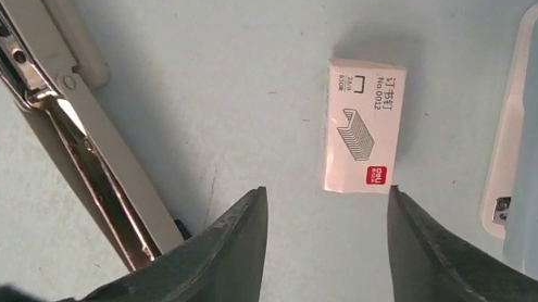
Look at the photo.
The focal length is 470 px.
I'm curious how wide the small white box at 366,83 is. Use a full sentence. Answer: The true width of the small white box at 366,83 is 29 mm.
